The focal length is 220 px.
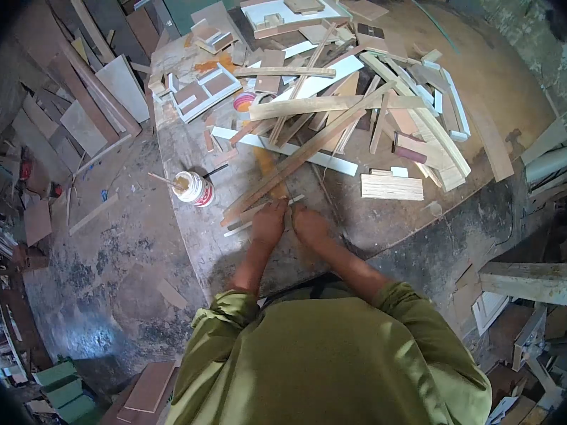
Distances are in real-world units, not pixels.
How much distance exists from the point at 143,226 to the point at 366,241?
68.76 inches

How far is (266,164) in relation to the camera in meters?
0.619

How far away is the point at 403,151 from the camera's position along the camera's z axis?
0.523m

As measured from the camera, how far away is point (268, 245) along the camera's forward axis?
48.9 centimetres

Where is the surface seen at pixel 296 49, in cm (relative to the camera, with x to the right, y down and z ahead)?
(4.1, -56.9, 60.2)

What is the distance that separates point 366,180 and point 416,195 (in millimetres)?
155

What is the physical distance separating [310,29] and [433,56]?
1.759 feet

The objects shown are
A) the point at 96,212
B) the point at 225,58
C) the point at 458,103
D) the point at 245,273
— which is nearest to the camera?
the point at 245,273

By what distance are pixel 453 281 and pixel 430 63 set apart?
163.2cm

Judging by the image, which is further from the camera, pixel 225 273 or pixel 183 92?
pixel 183 92

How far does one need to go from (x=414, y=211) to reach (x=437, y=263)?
1.261 meters

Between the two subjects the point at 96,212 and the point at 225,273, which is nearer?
the point at 225,273

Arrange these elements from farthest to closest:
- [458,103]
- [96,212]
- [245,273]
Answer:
[96,212]
[458,103]
[245,273]

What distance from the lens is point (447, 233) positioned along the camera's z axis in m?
1.376

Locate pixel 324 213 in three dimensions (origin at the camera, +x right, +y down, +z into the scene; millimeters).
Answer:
(115, 4, 601)

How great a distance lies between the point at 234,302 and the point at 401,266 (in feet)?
4.647

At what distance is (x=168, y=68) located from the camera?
71.1cm

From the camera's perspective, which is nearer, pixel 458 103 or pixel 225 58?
pixel 458 103

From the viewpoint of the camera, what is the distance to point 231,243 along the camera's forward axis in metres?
0.600

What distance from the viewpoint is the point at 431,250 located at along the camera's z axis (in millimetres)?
1371

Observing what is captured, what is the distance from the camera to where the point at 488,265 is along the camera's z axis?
1243 mm

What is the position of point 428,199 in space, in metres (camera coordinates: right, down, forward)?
(0.416, -0.038, 0.526)

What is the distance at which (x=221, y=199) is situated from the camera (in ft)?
2.020
